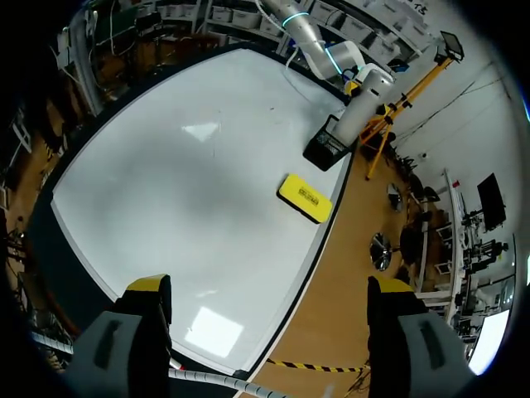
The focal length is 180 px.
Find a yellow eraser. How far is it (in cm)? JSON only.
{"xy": [295, 191], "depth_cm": 32.5}
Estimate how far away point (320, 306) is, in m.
1.07
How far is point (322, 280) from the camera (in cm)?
114.2
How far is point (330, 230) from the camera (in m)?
0.36
